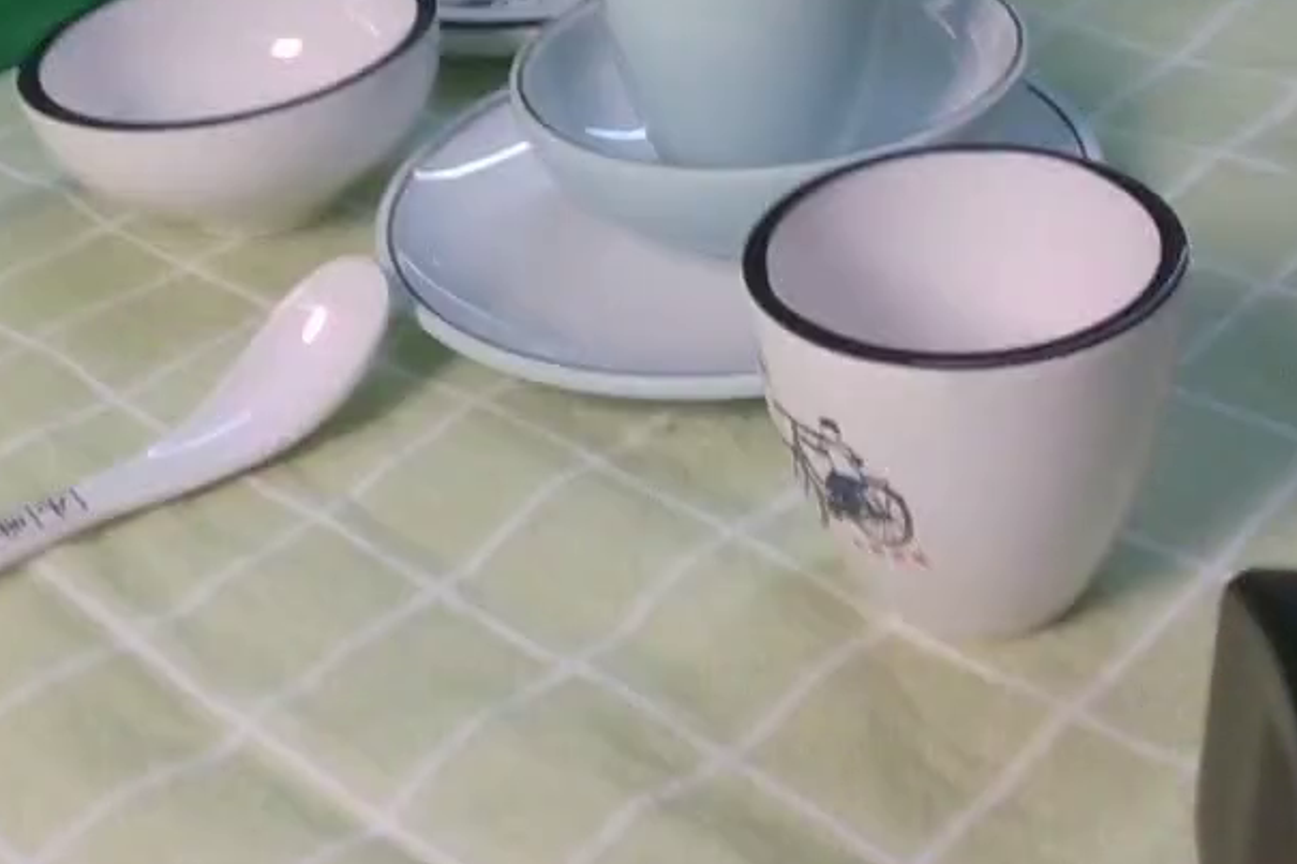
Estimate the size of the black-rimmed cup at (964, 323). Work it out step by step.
True span ≈ 9.2 cm
Edge pixels: (964, 146), (964, 635)
Span in pixels = 635 − 146 = 489 px
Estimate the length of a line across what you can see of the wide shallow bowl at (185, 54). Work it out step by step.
True span ≈ 10.6 cm
Edge pixels: (22, 94), (429, 94)
Span in pixels = 429 − 22 = 407 px
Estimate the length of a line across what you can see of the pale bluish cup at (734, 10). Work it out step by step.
True span ≈ 6.7 cm
Edge pixels: (603, 10), (884, 10)
Span in pixels = 884 − 603 = 281 px
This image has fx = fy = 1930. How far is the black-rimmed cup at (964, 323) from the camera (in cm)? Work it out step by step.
Distance = focal length × true span ÷ span in pixels = 1930 × 9.2 ÷ 489 = 36.3 cm
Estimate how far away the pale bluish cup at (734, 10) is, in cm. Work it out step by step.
Distance = focal length × true span ÷ span in pixels = 1930 × 6.7 ÷ 281 = 46.0 cm
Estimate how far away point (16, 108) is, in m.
0.621
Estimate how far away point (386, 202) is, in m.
0.498
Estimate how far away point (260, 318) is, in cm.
49.3
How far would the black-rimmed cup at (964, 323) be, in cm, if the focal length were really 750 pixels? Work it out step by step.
Distance = focal length × true span ÷ span in pixels = 750 × 9.2 ÷ 489 = 14.1 cm
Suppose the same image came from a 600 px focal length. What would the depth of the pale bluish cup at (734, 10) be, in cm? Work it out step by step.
Distance = focal length × true span ÷ span in pixels = 600 × 6.7 ÷ 281 = 14.3 cm
